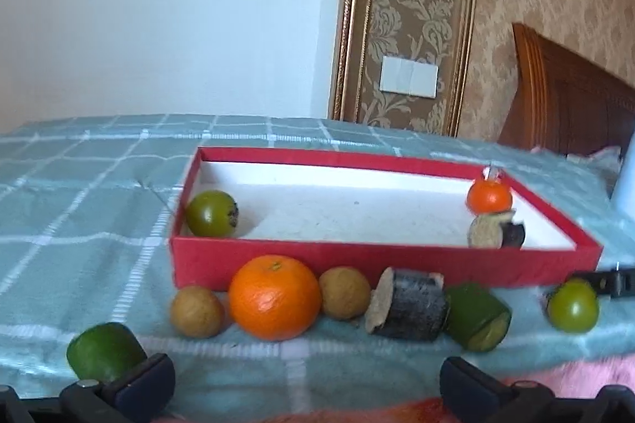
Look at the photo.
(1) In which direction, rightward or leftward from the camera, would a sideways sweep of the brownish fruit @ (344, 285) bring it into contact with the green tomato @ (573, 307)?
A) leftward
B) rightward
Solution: B
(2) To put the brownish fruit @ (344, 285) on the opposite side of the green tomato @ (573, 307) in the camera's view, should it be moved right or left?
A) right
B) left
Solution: A
